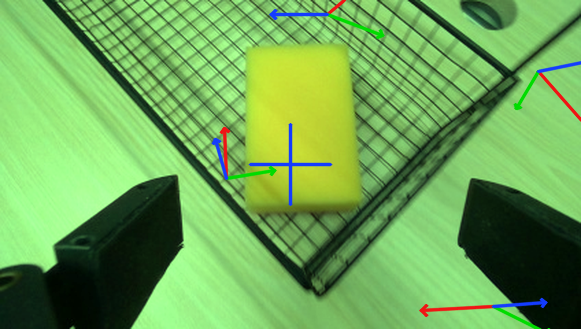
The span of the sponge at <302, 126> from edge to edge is 67 mm.
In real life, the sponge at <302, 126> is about 109 mm long.
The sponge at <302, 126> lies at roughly 184 mm from the camera.
